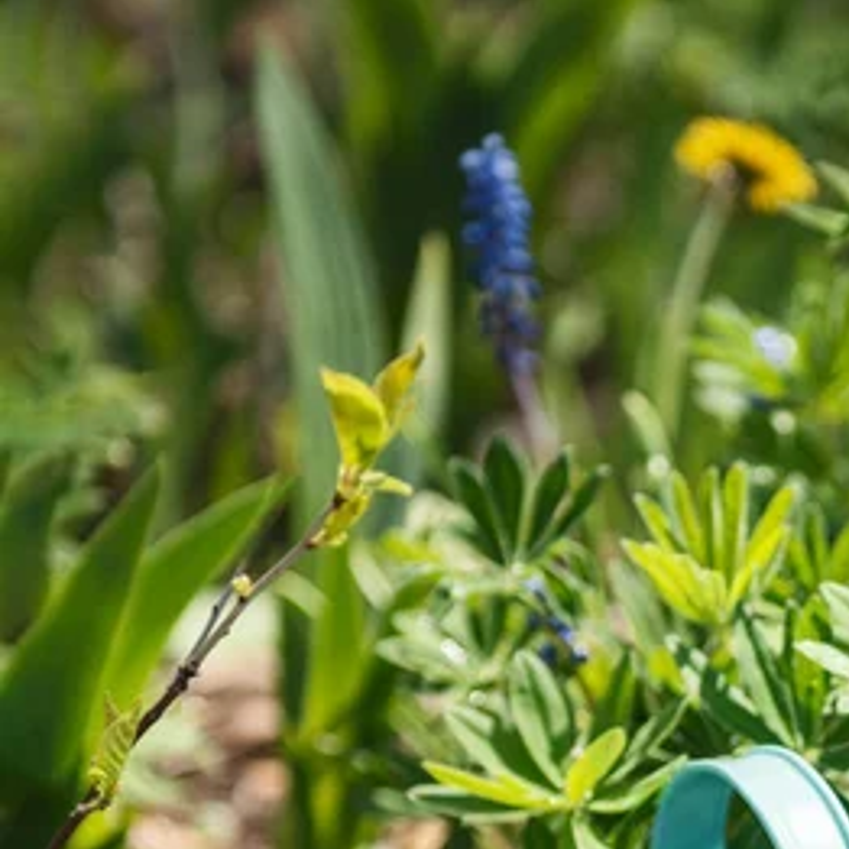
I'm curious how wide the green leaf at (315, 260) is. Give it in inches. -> About 1.1 inches.
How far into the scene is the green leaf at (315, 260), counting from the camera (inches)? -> I'd estimate 44.7 inches.
